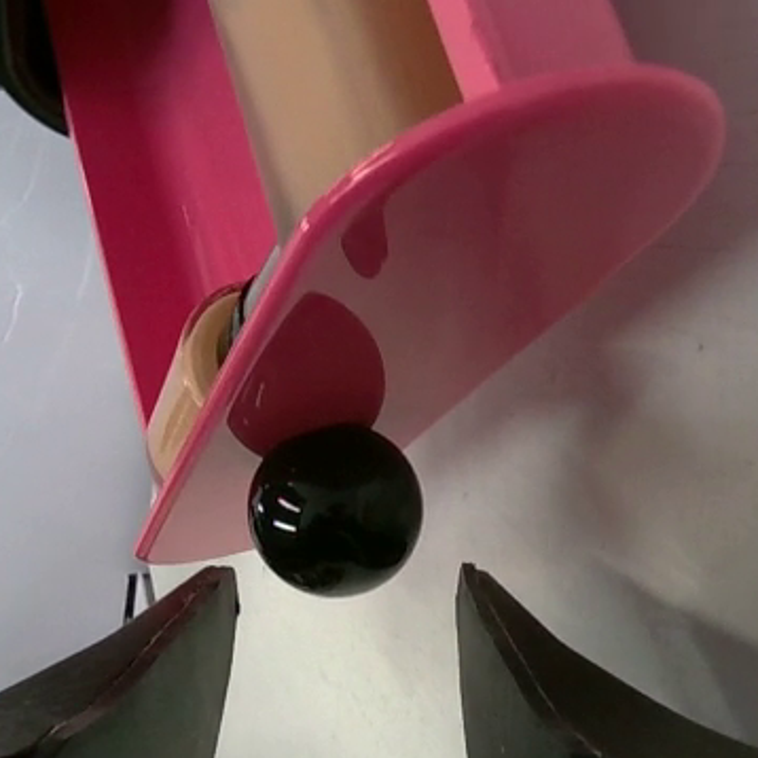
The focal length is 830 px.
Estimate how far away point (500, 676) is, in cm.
9.6
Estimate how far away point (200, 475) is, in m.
0.150
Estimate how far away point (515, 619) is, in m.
0.115
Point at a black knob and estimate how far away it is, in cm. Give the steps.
Pixel: (333, 504)
Edge pixels: (250, 511), (422, 511)
Size in pixels = 422 − 250 = 172 px
Real size ≈ 2.9 cm
Distance from the camera = focal length × real size / size in pixels = 830 × 2.9 / 172 = 14.0 cm
